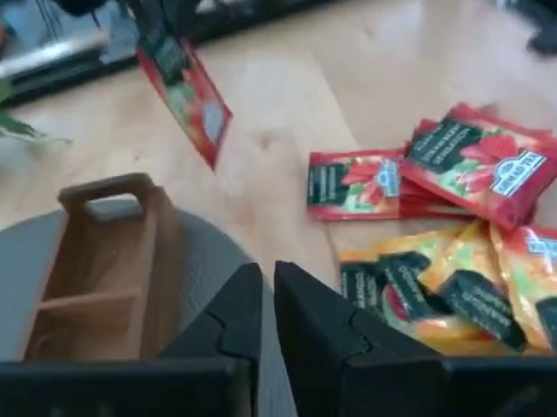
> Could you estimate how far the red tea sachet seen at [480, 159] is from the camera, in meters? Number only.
0.235
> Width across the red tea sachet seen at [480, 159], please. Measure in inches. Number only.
3.4
